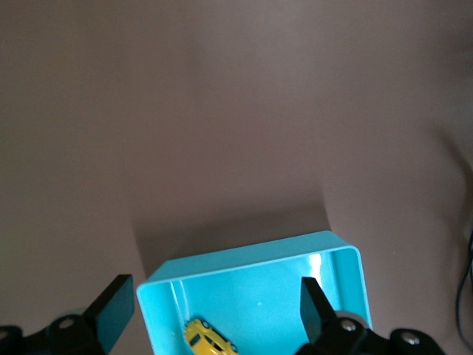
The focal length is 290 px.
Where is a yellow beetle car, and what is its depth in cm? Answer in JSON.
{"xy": [204, 339], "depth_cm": 49.3}
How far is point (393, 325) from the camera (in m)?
0.512
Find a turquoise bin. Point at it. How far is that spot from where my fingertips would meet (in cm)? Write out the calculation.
Where the fingertips would meet: pixel (219, 282), depth ~ 16.4 cm
Turquoise bin: pixel (244, 288), depth ~ 51.1 cm
Forward = object depth - fingertip depth = 51.1 - 16.4 = 34.7 cm
Right of the fingertips ~ 2.2 cm
Down from the fingertips ~ 13.7 cm
Straight-line distance = sqrt(forward**2 + right**2 + down**2) = sqrt(34.7**2 + 2.2**2 + 13.7**2) = 37.4 cm
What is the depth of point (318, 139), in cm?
47.1
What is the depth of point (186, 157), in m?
0.482
